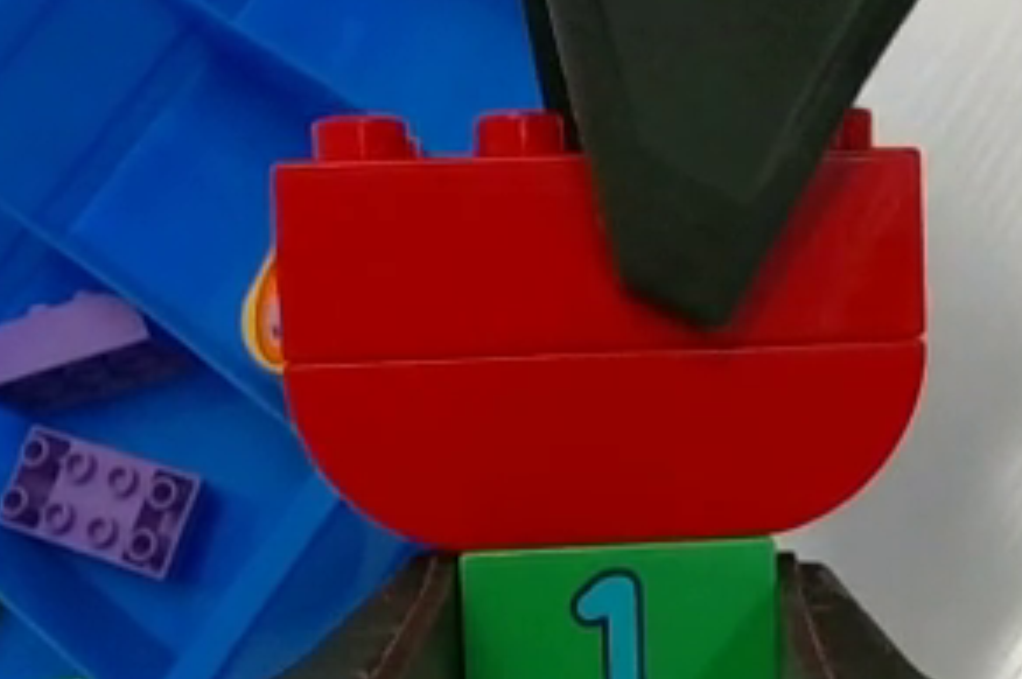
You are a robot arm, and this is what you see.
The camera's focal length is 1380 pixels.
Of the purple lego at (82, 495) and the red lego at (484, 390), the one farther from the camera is the purple lego.
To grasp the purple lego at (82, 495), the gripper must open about 2.9 cm.
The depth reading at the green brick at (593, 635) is 13.3 cm.
